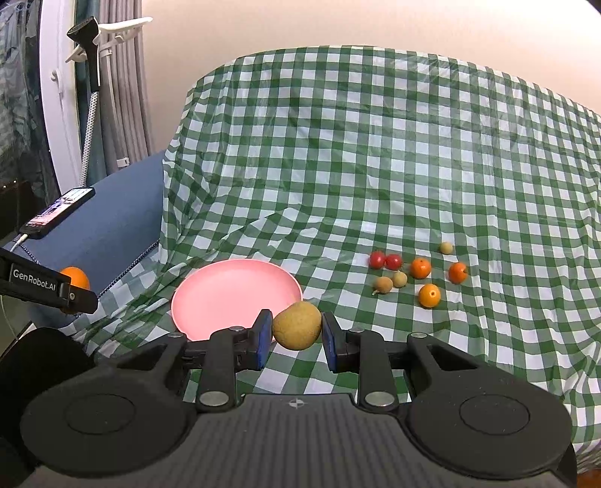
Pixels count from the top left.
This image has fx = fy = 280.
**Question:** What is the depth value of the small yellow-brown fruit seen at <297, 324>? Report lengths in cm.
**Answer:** Its depth is about 13.3 cm.

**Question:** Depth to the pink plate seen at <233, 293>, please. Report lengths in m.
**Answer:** 0.447 m.

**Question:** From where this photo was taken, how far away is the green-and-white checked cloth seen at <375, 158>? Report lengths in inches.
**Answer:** 25.4 in or so.

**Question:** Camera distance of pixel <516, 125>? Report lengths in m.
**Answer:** 0.535 m or so.

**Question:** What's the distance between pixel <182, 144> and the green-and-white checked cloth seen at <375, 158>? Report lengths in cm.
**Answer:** ~48.7 cm

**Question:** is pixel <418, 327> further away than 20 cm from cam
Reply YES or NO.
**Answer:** YES

